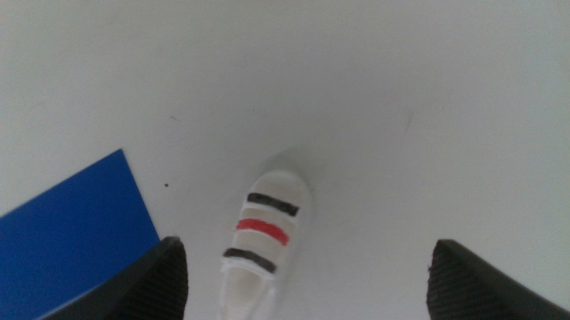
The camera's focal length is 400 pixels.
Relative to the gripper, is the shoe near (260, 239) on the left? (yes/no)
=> yes
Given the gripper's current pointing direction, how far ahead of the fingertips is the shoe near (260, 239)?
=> 143 mm
